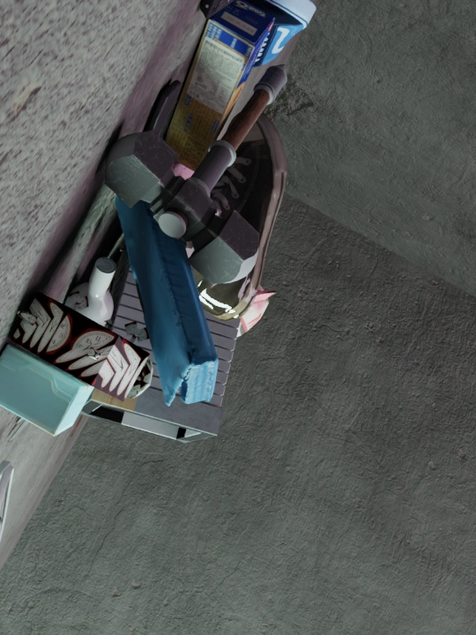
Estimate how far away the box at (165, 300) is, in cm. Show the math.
Edge pixels: (144, 202), (197, 402)
True span: about 18.6 cm
Apparent span = sqrt((197 - 144)^2 + (402 - 202)^2) = 207 px
Focal length: about 810 px
Depth = focal length * true span / apparent span = 810 * 18.6 / 207 = 72.8 cm
